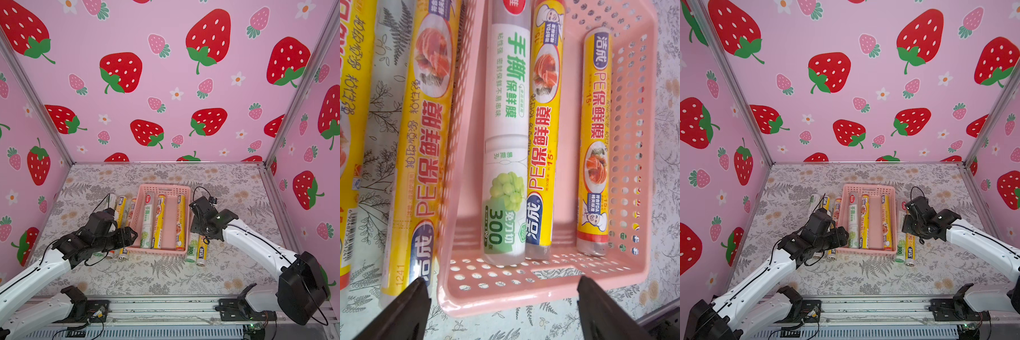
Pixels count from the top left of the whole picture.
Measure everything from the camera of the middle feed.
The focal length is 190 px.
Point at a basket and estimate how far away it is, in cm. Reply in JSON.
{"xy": [629, 117], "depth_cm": 27.0}
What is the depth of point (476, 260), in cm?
18.8
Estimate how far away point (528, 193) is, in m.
0.21
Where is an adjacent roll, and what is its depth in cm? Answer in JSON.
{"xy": [420, 148], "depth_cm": 15.8}
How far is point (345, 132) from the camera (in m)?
0.14
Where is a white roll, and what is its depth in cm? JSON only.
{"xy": [505, 148], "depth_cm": 18.4}
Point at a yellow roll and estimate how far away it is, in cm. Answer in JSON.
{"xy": [544, 132], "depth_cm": 21.6}
